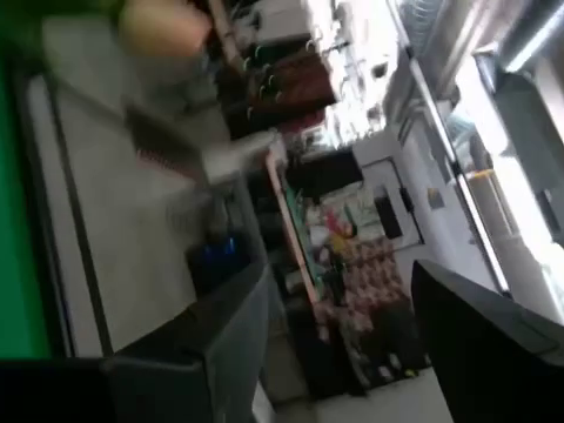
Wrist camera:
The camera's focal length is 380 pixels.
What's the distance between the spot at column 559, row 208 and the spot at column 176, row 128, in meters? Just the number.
3.20
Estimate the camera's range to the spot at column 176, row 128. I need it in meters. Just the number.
3.65
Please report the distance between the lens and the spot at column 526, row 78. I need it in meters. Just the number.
2.71
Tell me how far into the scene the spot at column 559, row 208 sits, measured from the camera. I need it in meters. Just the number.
2.48
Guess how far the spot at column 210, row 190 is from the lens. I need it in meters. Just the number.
3.26
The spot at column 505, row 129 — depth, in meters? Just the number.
2.69
